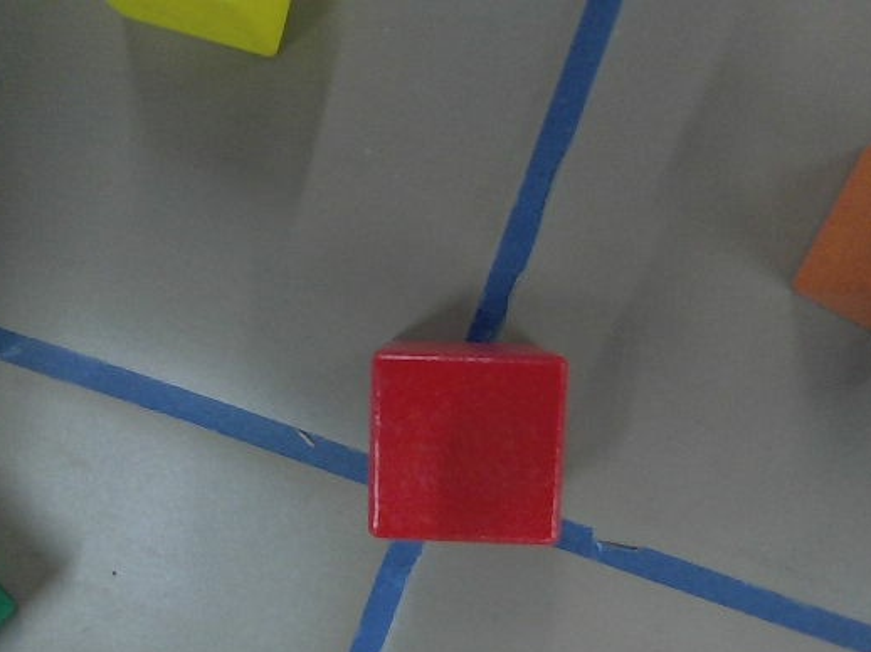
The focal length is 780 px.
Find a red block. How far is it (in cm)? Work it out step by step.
Pixel: (466, 415)
Opposite edges: (463, 539), (471, 344)
Span in the image = √((471 - 463)² + (539 - 344)²) = 195 px
Physical span ≈ 5.0 cm
Distance from the camera = focal length × physical span / span in the image = 780 × 5.0 / 195 = 20.0 cm
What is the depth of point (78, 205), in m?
0.24
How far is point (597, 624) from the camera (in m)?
0.26
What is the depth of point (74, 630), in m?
0.26
